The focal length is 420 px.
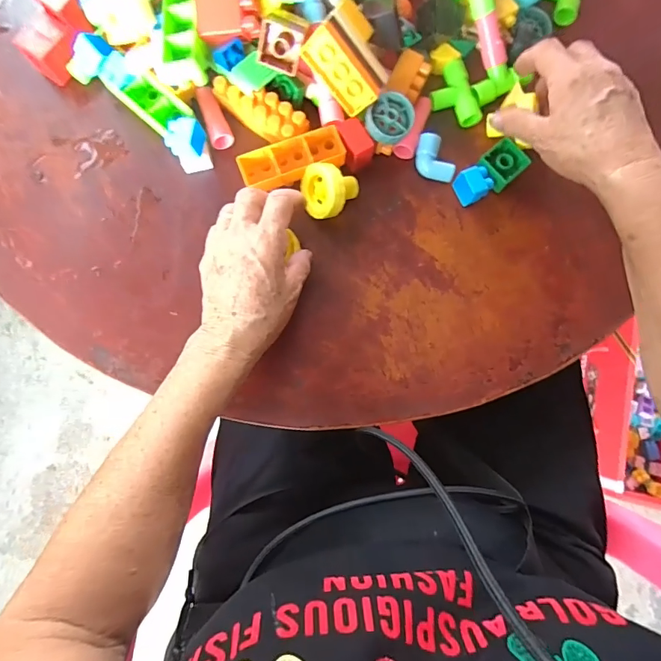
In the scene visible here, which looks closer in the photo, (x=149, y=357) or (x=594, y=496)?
(x=149, y=357)

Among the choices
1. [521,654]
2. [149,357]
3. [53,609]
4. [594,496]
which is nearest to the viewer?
[521,654]

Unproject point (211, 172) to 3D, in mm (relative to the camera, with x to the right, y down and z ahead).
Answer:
(-110, -147, 395)

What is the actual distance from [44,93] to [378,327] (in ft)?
1.286

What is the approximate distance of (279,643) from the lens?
0.667ft

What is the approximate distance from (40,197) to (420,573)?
43.3 centimetres

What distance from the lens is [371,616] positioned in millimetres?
219

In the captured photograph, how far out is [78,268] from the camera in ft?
1.229

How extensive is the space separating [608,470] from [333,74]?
2.403 feet

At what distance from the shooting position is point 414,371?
14.28 inches

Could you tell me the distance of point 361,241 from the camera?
1.230 feet

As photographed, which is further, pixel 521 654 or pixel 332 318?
pixel 332 318

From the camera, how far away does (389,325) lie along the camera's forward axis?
1.209 feet

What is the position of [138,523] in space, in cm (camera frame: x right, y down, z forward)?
(-11.6, 11.6, 25.7)

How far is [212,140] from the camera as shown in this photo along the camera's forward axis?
0.380 meters

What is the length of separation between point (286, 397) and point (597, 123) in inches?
11.79

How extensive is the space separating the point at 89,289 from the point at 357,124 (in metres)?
0.272

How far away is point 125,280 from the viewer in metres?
0.374

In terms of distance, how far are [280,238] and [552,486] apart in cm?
34.2

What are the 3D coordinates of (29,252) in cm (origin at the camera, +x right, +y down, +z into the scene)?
(-26.4, -6.9, 37.3)

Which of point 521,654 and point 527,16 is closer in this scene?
point 521,654

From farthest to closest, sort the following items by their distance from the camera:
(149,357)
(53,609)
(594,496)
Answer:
1. (594,496)
2. (149,357)
3. (53,609)

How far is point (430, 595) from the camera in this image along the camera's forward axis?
0.785ft
